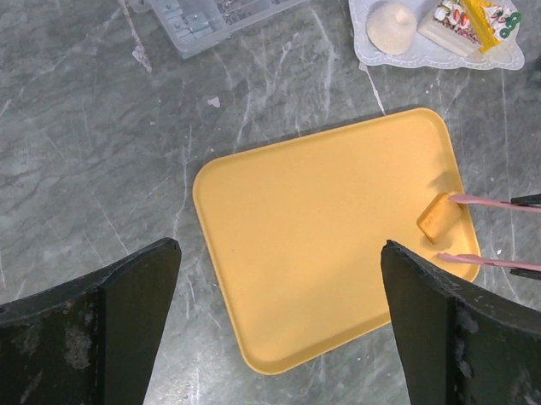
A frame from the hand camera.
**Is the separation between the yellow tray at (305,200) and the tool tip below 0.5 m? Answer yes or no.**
yes

